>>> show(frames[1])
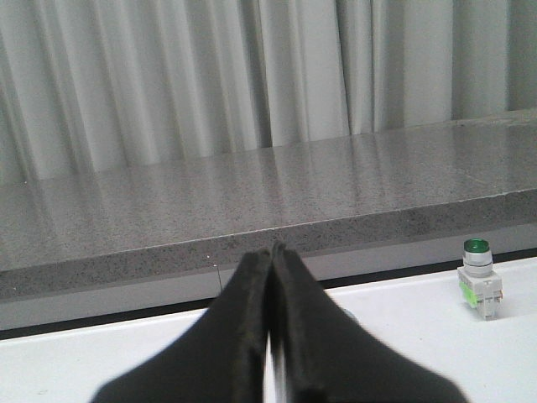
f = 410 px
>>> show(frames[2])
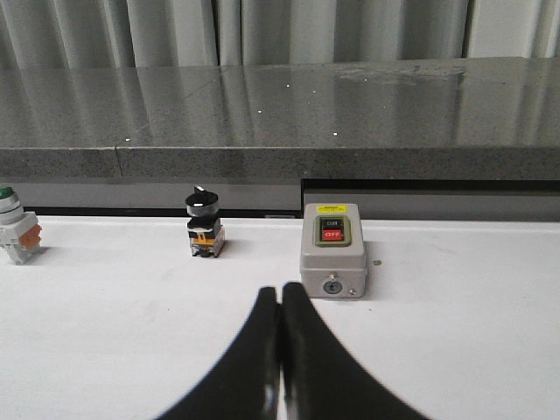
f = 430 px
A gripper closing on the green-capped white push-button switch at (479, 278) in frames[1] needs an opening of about 4.1 cm.
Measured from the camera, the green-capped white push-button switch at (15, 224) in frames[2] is 45.2 cm away.
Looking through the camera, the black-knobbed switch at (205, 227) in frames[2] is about 45.1 cm away.
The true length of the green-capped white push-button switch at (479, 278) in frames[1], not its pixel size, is 8.6 cm.
